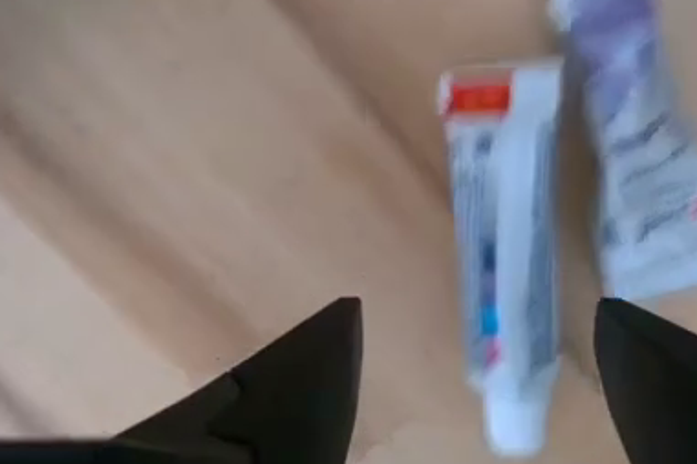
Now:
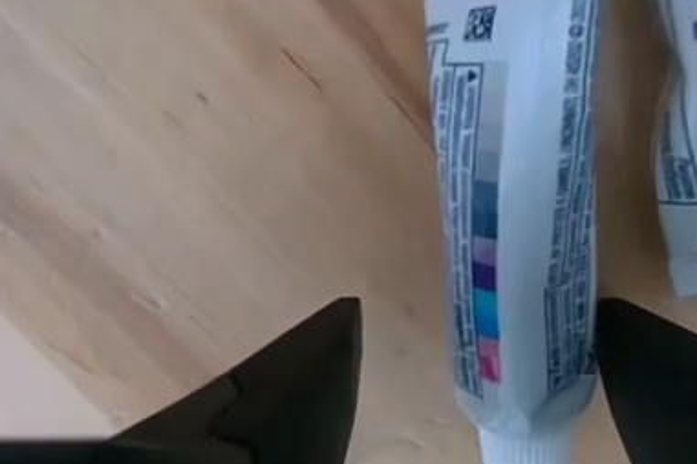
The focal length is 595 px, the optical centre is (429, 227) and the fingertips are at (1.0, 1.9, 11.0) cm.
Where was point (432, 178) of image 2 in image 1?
[451, 234]
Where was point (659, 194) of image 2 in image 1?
[596, 240]
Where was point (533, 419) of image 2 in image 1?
[521, 390]
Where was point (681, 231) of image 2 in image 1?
[610, 262]
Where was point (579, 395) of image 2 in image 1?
[551, 374]
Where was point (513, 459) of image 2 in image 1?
[508, 417]
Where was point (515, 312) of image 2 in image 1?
[508, 320]
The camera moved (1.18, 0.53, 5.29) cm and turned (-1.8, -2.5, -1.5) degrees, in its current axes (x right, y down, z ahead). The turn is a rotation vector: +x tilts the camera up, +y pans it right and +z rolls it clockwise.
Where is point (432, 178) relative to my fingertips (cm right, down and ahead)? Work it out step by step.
In image 1: (451, 234)
Lens distortion: small
With the camera's turn undone = (451, 234) rotated by (1.8, 2.5, 1.5) degrees = (477, 216)
Shift in x = 477 - 432 = 45 px
Pixels from centre = 477 - 429 = 48 px
Depth = (focal length * move right - pixels from centre * move ahead) / shift = (595 * 1.18 - 48 * 5.29) / 45 = (702.1 - 253.92) / 45 = 448.18 / 45 = 10.0 cm
Right of the camera = (x - centre x) * depth / focal length = (432 - 429) * 10.0 / 595 = 0.1 cm
Down from the camera = (y - centre y) * depth / focal length = (178 - 227) * 10.0 / 595 = -0.8 cm
From the fingertips = (right, down, depth) - fingertips = (0.1, -0.8, 10.0) - (1.0, 1.9, 11.0) = (-0.9, -2.7, -1.0) cm
Is that point where the fingertips would close? no
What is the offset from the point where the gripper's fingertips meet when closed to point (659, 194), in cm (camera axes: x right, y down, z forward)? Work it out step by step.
In image 1: (596, 240)
Lens distortion: small
With the camera's turn undone = (596, 240) rotated by (1.8, 2.5, 1.5) degrees = (624, 226)
Shift in x = 624 - 659 = -35 px
Pixels from centre = 624 - 429 = 195 px
Depth = (focal length * move right - pixels from centre * move ahead) / shift = (595 * 1.18 - 195 * 5.29) / (-35) = (702.1 - 1031.55) / (-35) = -329.45 / (-35) = 9.4 cm
Right of the camera = (x - centre x) * depth / focal length = (659 - 429) * 9.4 / 595 = 3.6 cm
Down from the camera = (y - centre y) * depth / focal length = (194 - 227) * 9.4 / 595 = -0.5 cm
From the fingertips = (right, down, depth) - fingertips = (3.6, -0.5, 9.4) - (1.0, 1.9, 11.0) = (2.6, -2.4, -1.6) cm
Is that point where the fingertips would close? no
